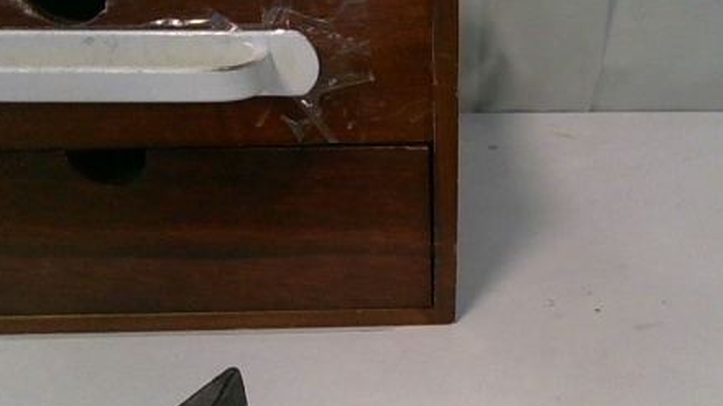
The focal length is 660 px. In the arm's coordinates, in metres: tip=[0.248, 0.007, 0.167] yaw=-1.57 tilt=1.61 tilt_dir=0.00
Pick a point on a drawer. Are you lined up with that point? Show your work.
Drawer: at (382, 18)
Where the gripper would land, going straight down: below the image
Offset right in the image ≈ -0.038 m
Offset up in the image ≈ 0.230 m
Image right, in the arm's axes = (cos(yaw), sin(yaw)) = (cos(-1.57), sin(-1.57)) = (0.001, -1.000)
Image up, in the arm's axes = (-sin(yaw), cos(yaw)) = (1.000, 0.001)
Move = offset right · image right + offset up · image up = -0.038 · (0.001, -1.000) + 0.230 · (1.000, 0.001) = (0.230, 0.038) m
Goal = tip + move = (0.248, 0.007) + (0.230, 0.038) = (0.478, 0.045) m
Length of the move = √(0.230² + 0.038²) = 0.233 m
Lined up (within 0.02 m)? 0.233 ≥ 0.02, so no
